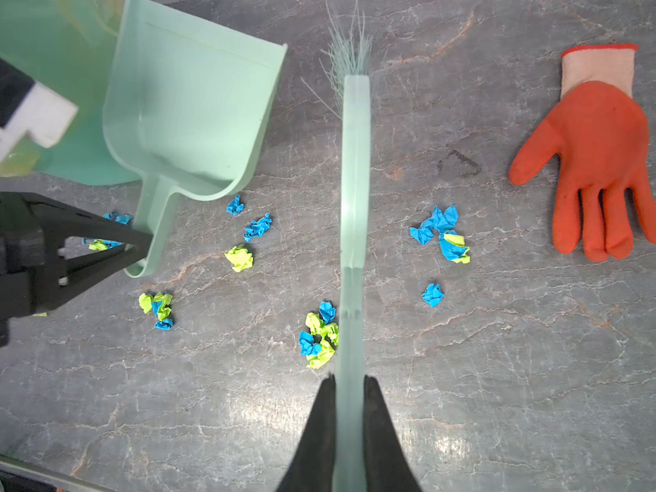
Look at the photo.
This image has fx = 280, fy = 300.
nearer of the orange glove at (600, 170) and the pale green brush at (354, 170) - the pale green brush
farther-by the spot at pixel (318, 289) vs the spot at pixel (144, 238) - 10.1 cm
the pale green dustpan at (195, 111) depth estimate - 24.9 cm
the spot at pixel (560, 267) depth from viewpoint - 27.4 cm
